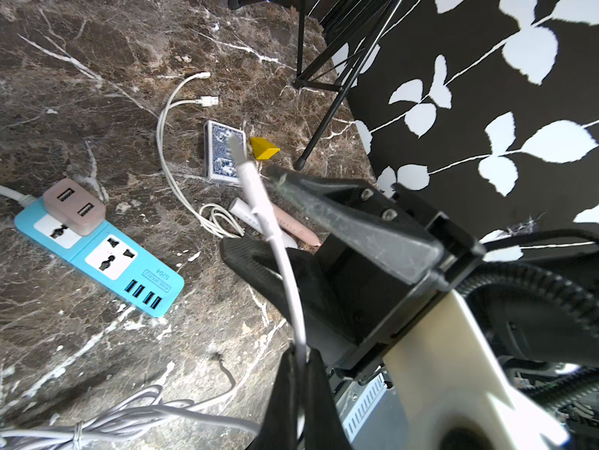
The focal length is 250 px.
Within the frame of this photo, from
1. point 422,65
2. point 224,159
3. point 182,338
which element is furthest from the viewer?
point 422,65

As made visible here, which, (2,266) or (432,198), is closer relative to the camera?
(2,266)

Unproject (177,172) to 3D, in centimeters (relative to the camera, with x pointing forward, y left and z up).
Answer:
(35.6, 17.5, 7.1)

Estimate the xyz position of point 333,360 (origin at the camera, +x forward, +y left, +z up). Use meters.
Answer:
(0.131, -0.017, -0.064)

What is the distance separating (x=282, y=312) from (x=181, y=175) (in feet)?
1.010

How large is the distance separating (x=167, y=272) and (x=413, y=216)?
0.891 feet

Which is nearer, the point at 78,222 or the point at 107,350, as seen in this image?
the point at 78,222

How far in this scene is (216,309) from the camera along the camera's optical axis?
0.352m

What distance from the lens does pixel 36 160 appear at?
260mm

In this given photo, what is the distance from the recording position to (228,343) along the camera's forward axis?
1.156ft

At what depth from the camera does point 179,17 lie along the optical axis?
41.4 centimetres

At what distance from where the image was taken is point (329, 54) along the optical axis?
0.485 metres

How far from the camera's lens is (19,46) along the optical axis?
0.269 m

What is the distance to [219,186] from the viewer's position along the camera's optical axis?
39.5 cm

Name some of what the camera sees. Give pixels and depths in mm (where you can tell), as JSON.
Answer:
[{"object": "table", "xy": [39, 350], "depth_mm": 234}, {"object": "white cable", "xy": [284, 264]}, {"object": "playing cards", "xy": [224, 152]}]

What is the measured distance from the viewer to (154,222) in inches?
12.75

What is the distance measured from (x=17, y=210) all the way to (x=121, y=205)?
0.086 metres

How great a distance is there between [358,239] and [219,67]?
0.468 metres
